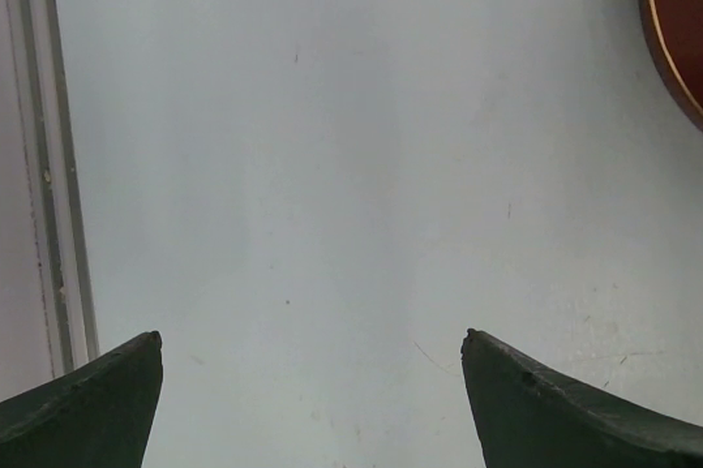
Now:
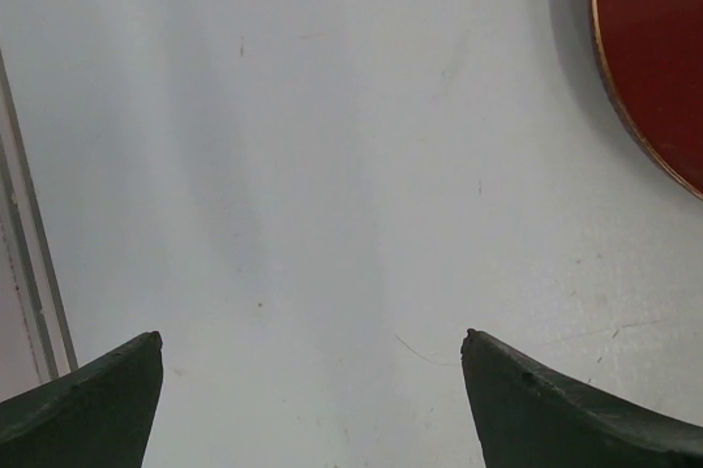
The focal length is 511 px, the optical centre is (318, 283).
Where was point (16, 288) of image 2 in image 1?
[38, 265]
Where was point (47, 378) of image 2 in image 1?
[59, 358]
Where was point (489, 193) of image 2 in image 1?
[517, 217]
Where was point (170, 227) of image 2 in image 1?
[206, 219]
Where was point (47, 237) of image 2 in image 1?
[82, 217]
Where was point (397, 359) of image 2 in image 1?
[414, 367]
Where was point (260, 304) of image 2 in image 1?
[287, 302]
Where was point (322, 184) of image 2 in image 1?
[360, 192]
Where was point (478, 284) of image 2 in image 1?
[498, 302]
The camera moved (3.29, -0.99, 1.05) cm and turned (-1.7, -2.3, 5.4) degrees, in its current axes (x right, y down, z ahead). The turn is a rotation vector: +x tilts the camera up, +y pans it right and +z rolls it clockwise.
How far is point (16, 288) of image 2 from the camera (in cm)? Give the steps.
Same point in image 1: (38, 265)
Lens distortion: small
Without the rotation = (38, 265) rotated by (1.7, 2.3, -5.4) degrees = (63, 275)
Shift in x = 63 - 16 = 47 px
Pixels from centre = 63 - 318 = -255 px
Depth = (focal length * move right - pixels from centre * move ahead) / shift = (511 * 3.29 - (-255) * 1.05) / 47 = (1681.19 - (-267.75)) / 47 = 1948.94 / 47 = 41.5 cm
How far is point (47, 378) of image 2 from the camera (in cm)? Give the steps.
Same point in image 1: (59, 358)
Lens distortion: small
Without the rotation = (59, 358) rotated by (1.7, 2.3, -5.4) degrees = (93, 364)
Shift in x = 93 - 47 = 46 px
Pixels from centre = 93 - 318 = -225 px
Depth = (focal length * move right - pixels from centre * move ahead) / shift = (511 * 3.29 - (-225) * 1.05) / 46 = (1681.19 - (-236.25)) / 46 = 1917.44 / 46 = 41.7 cm
